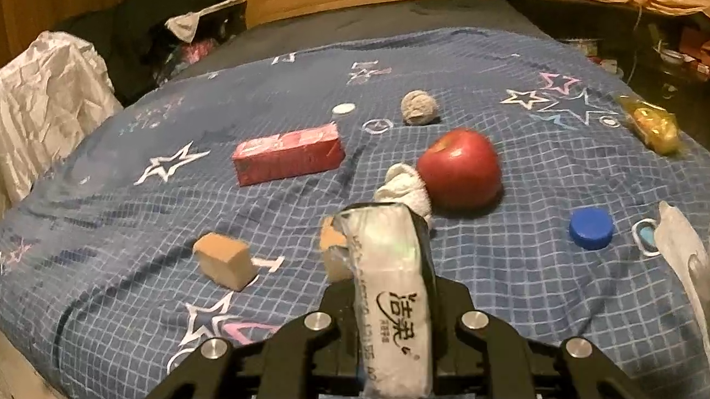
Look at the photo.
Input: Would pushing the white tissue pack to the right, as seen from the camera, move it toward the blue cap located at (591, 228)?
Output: yes
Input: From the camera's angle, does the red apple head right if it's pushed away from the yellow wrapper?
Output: no
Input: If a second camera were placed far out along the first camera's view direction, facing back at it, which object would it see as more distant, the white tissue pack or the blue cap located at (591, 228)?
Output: the white tissue pack
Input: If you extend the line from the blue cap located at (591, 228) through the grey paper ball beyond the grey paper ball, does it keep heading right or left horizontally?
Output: left
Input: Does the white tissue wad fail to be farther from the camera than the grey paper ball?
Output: yes
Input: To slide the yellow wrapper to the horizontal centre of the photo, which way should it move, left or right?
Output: left
